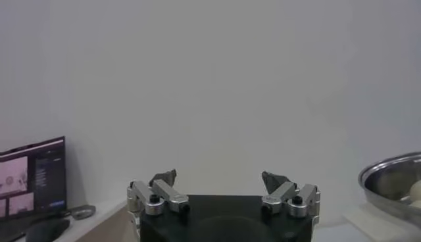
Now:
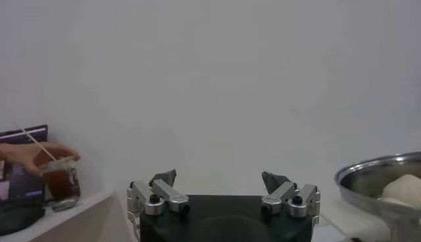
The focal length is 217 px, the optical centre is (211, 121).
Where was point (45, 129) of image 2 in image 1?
[63, 140]
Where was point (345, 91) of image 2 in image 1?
[361, 86]
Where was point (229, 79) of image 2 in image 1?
[240, 81]
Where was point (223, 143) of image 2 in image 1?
[237, 146]
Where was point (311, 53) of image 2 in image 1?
[323, 49]
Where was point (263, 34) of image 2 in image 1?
[272, 33]
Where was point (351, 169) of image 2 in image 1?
[374, 168]
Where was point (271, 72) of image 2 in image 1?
[282, 71]
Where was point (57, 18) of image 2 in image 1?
[67, 31]
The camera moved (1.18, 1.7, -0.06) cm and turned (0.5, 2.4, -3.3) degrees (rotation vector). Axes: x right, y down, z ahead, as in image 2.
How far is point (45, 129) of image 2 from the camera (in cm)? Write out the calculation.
Same point in image 1: (63, 140)
Lens distortion: small
Without the rotation = (63, 140) rotated by (-0.5, -2.4, 3.3) degrees = (48, 133)
Parallax in y = 133 - 129 = 4 px, too small to triangulate
Depth ≈ 72.4 cm
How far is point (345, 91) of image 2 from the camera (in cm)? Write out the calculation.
Same point in image 1: (361, 86)
Lens distortion: small
Without the rotation = (361, 86) rotated by (-0.5, -2.4, 3.3) degrees = (349, 97)
Parallax in y = 97 - 91 = 6 px, too small to triangulate
Depth ≈ 62.8 cm
